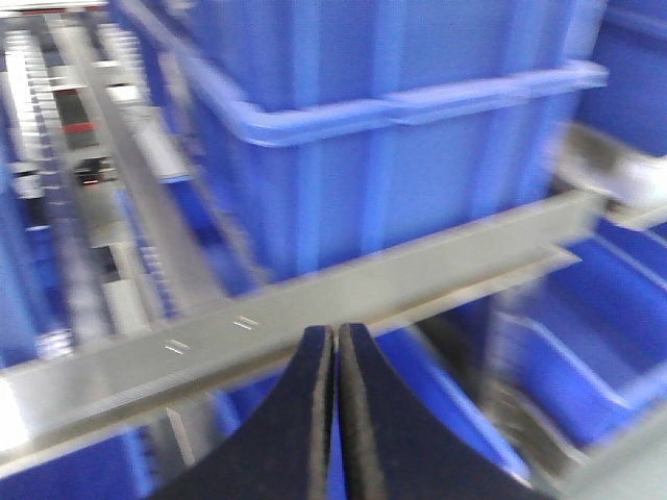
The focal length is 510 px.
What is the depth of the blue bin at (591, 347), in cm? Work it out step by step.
Physical span ≈ 34.3 cm
Endpoints: (537, 403), (657, 281)
Span in pixels = sqrt((657 - 537)^2 + (403 - 281)^2) = 171 px
Depth = focal length * physical span / span in pixels = 510 * 34.3 / 171 = 102.3 cm
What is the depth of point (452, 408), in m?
0.87
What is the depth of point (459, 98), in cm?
43.6
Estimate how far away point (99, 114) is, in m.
0.72
